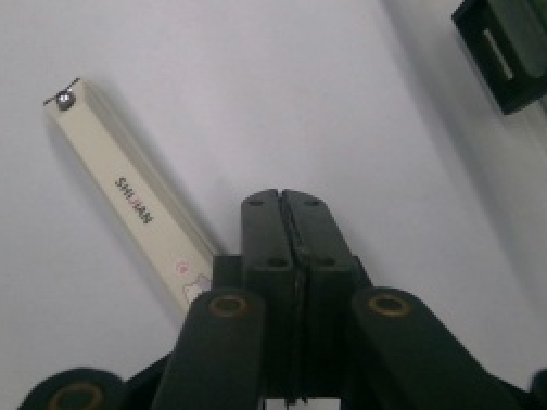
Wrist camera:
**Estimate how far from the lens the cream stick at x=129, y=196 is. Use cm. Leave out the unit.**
10.1

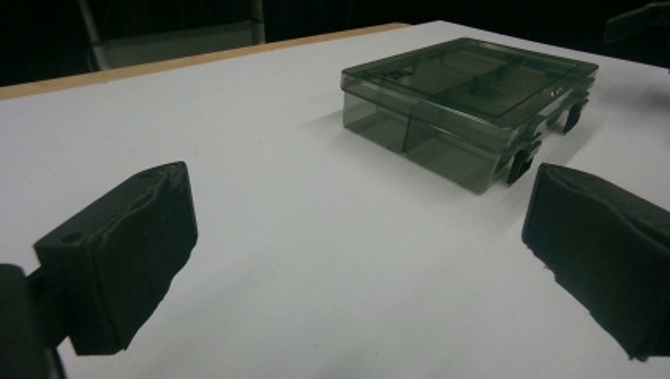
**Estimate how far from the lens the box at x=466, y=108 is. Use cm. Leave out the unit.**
21.4

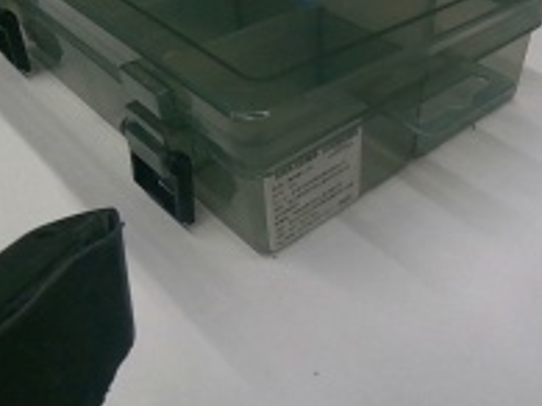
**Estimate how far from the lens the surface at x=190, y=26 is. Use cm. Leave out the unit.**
23.2

